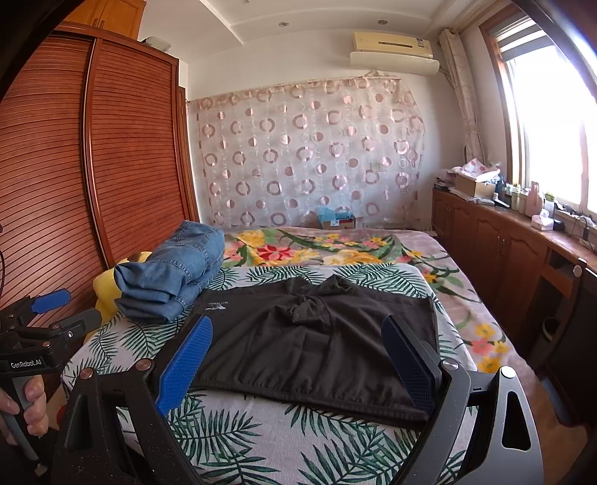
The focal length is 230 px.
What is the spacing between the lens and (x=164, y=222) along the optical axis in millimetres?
1156

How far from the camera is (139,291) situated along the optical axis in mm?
342

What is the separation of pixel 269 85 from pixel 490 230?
2.178 m

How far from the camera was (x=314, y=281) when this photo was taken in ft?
1.496

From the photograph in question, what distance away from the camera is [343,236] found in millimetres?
1441

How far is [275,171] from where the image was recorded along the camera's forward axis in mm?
2073

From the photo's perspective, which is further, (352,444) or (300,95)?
(300,95)

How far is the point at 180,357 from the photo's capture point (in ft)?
0.252

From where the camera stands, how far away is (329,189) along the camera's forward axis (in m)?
2.079

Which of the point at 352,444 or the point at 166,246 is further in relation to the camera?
the point at 166,246

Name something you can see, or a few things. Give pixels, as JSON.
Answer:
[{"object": "counter", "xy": [560, 238]}]

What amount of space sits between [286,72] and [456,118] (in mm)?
1716

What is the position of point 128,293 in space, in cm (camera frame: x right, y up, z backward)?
(-31.3, -7.2, -33.8)

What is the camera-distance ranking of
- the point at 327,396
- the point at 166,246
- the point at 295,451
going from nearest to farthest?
the point at 295,451 < the point at 327,396 < the point at 166,246

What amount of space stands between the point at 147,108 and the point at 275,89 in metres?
1.318

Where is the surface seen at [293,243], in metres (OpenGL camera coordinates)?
(-0.021, 0.067, -1.412)

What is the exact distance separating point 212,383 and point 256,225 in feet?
7.040

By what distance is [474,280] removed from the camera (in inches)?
48.53
